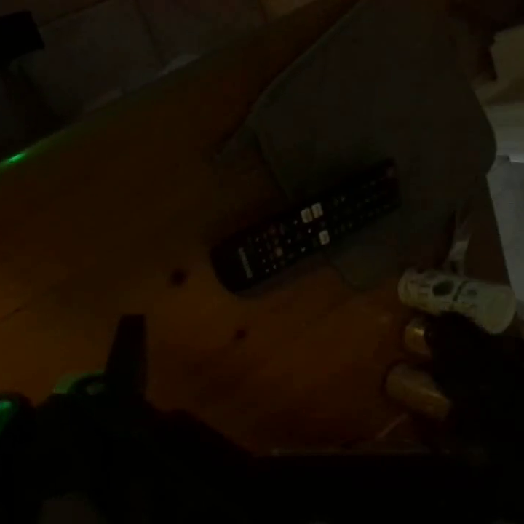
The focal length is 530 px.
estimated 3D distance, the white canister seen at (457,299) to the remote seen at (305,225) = 6 in
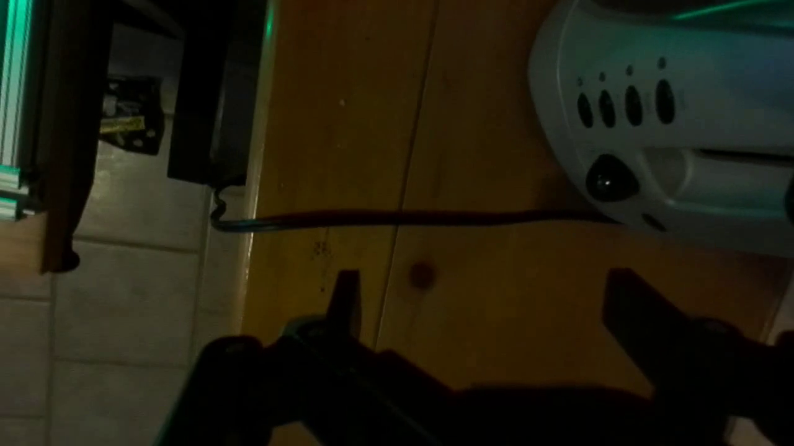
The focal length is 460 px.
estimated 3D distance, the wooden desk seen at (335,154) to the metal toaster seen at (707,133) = 7 in
